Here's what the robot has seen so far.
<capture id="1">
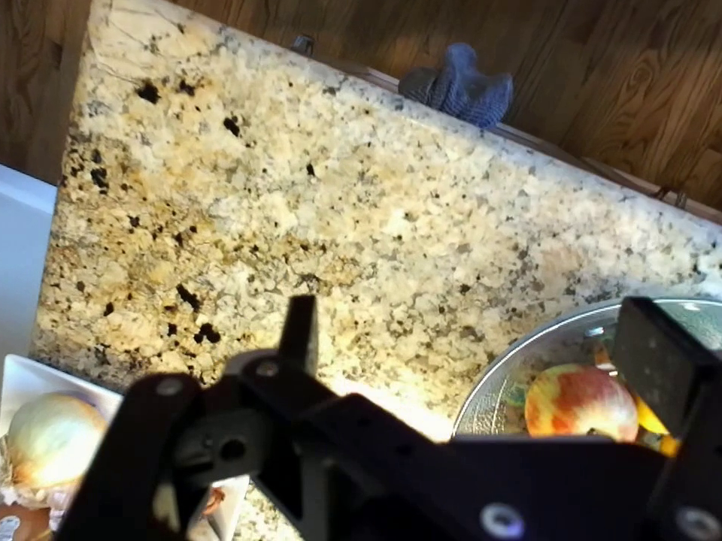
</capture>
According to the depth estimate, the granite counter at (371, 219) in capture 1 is 479 mm from the camera.
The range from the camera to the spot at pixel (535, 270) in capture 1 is 467 mm.
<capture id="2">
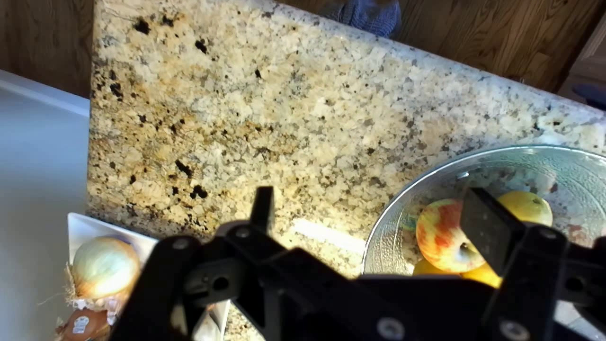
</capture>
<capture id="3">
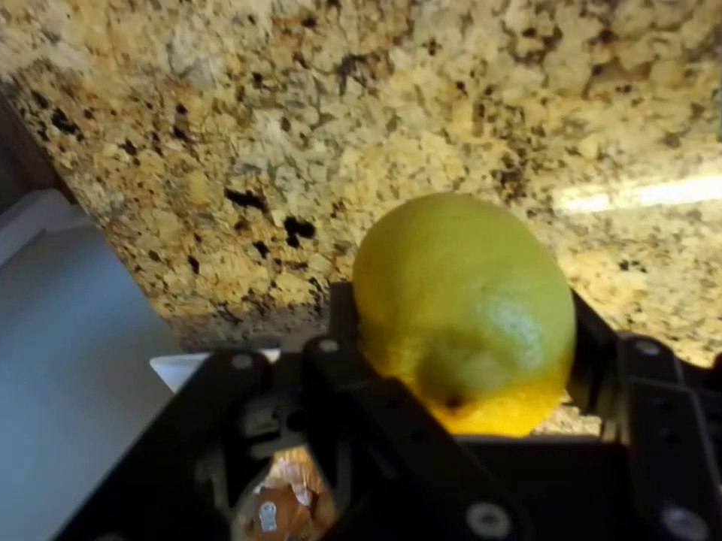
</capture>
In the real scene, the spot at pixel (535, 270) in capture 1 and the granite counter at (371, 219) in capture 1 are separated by 146 mm, point to point.
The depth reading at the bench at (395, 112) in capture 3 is 307 mm.
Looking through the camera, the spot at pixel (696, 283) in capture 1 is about 449 mm away.
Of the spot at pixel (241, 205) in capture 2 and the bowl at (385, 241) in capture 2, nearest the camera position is the bowl at (385, 241) in capture 2.
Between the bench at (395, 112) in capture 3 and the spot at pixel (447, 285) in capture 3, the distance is 201 mm.
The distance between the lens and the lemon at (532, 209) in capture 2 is 366 mm.
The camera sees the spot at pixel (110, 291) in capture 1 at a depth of 551 mm.
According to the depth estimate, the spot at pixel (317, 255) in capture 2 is 511 mm from the camera.
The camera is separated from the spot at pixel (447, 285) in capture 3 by 127 mm.
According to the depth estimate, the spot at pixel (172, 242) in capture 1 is 521 mm from the camera.
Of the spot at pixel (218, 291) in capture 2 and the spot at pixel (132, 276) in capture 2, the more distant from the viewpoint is the spot at pixel (132, 276) in capture 2.
